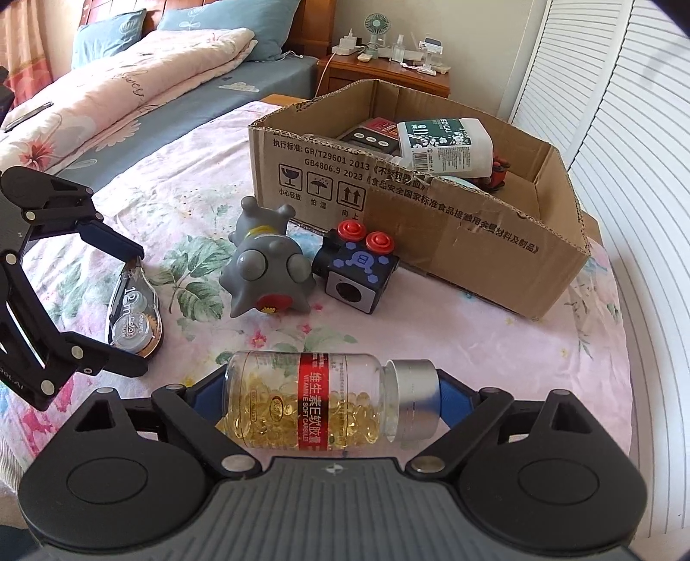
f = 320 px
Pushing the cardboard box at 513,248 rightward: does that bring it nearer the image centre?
No

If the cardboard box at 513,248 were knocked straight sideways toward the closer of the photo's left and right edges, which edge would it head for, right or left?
Right

